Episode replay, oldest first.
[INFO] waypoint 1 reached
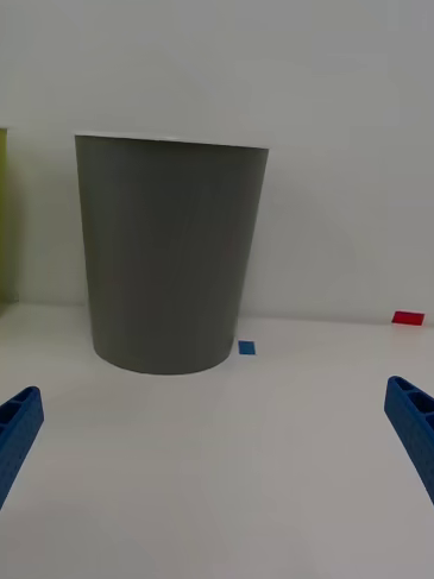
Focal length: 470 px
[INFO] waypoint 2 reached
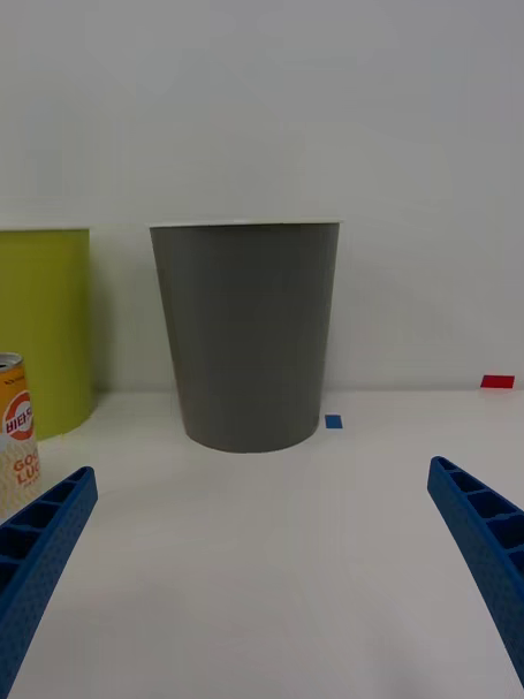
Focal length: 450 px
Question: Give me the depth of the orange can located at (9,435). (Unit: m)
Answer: About 0.321 meters

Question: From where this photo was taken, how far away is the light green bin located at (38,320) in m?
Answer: About 0.465 meters

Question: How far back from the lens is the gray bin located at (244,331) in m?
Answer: About 0.418 meters

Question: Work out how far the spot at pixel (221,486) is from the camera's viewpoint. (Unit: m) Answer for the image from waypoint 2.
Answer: About 0.408 meters

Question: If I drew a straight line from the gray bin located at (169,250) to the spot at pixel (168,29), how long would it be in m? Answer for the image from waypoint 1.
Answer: About 0.288 meters

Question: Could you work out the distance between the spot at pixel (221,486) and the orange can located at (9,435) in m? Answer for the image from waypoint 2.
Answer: About 0.179 meters

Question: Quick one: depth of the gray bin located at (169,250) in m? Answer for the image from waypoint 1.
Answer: About 0.421 meters

